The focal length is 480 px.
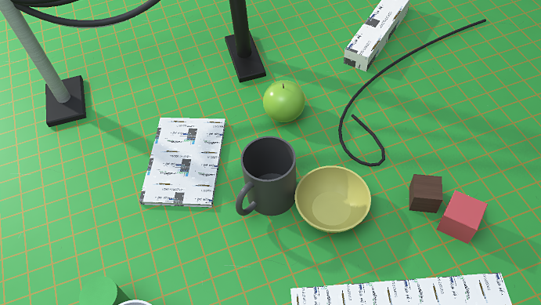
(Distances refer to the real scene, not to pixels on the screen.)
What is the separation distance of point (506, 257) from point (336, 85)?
1.334ft

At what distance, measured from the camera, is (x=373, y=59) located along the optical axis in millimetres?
925

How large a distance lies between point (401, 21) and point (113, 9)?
62.1 cm

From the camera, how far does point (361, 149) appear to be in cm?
81.8

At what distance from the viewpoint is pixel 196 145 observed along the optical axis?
82.9 cm

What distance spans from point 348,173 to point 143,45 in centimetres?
52.3

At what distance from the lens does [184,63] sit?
0.961 m

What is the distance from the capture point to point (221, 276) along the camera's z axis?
0.701 meters

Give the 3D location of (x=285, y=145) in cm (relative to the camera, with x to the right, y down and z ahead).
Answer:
(2.2, -1.0, 71.4)

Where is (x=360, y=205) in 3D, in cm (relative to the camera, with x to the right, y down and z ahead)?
(13.8, 8.0, 73.9)

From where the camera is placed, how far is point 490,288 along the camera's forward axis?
0.670 m

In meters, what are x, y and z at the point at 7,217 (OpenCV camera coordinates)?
(-0.432, 0.107, 0.779)

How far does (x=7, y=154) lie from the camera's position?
2.806 feet

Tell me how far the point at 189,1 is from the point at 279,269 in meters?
0.651

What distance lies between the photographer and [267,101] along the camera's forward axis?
2.699ft

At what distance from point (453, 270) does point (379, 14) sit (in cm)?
51.2

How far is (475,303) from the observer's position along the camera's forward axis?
66.0cm
